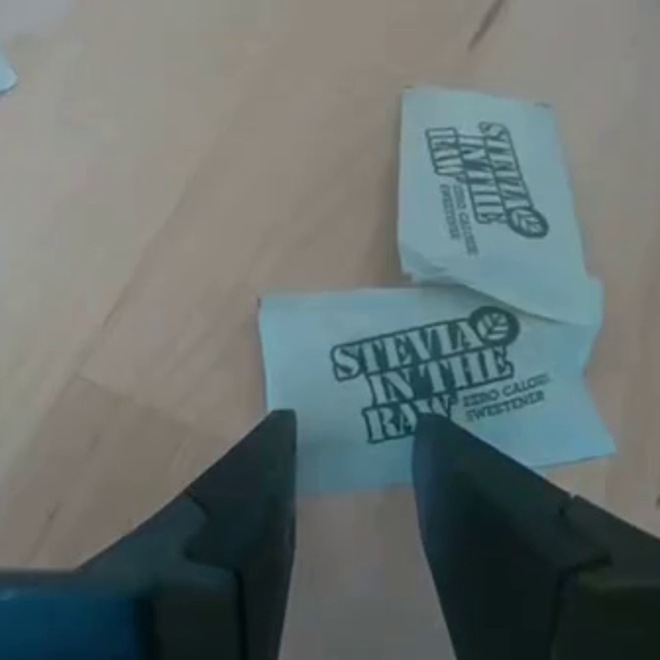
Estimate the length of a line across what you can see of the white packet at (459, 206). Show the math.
True span ≈ 3.5 cm
Endpoints: (399, 206), (572, 206)
Span in pixels = 572 − 399 = 173 px
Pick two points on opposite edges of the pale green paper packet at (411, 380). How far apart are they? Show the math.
True span ≈ 5.6 cm
Endpoints: (268, 398), (586, 360)
Span in pixels = √((586 − 268)² + (398 − 360)²) = 320 px
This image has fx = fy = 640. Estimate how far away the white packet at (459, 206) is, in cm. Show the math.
Depth = focal length × true span ÷ span in pixels = 640 × 3.5 ÷ 173 = 12.9 cm
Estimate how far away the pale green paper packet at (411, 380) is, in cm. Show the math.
Depth = focal length × true span ÷ span in pixels = 640 × 5.6 ÷ 320 = 11.2 cm
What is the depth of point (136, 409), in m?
0.110
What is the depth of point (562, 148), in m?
0.137
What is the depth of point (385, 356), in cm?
11.2
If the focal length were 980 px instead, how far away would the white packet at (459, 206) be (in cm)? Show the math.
Depth = focal length × true span ÷ span in pixels = 980 × 3.5 ÷ 173 = 19.8 cm
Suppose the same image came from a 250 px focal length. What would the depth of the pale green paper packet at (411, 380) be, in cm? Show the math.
Depth = focal length × true span ÷ span in pixels = 250 × 5.6 ÷ 320 = 4.4 cm
